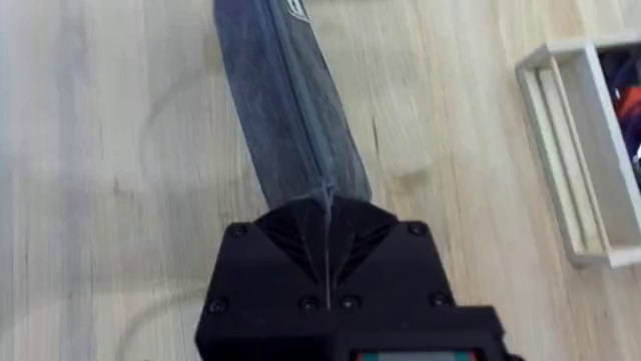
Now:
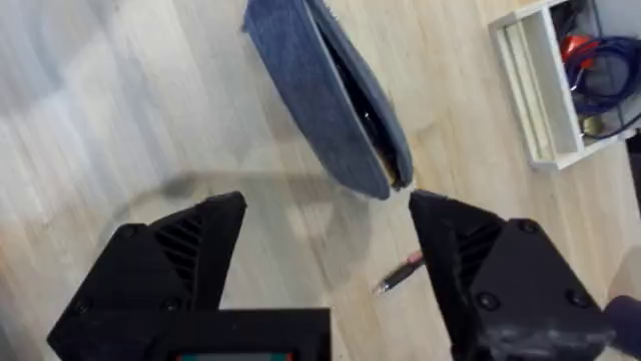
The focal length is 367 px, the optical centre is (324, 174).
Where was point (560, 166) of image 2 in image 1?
[614, 263]
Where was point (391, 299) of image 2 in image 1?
out of view
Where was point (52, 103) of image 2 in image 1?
out of view
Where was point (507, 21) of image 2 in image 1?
[538, 58]
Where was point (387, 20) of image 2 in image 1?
[383, 39]
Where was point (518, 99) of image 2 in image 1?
[553, 161]
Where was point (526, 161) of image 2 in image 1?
[564, 251]
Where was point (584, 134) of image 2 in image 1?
out of view
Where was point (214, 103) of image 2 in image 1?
[150, 88]
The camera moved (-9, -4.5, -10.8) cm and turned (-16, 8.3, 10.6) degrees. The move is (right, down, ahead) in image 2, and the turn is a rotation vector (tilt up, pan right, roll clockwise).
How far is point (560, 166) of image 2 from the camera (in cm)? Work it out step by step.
Match in image 1: (614, 263)
Lens distortion: small
With the camera's turn undone = (614, 263) rotated by (16, -8.3, -10.6) degrees = (535, 111)
Shift in y = 111 - 166 = -55 px
Pixels from centre = 111 - 174 = -63 px
Depth = (focal length × move down - pixels from centre × move ahead) / shift = (367 × (-4.5) - (-63) × (-10.8)) / (-55) = (-1651.5 - 680.4) / (-55) = -2331.9 / (-55) = 42.4 cm
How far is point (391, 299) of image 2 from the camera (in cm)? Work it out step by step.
Match in image 1: out of view, so can't triangulate
Estimated depth ≈ 41.3 cm
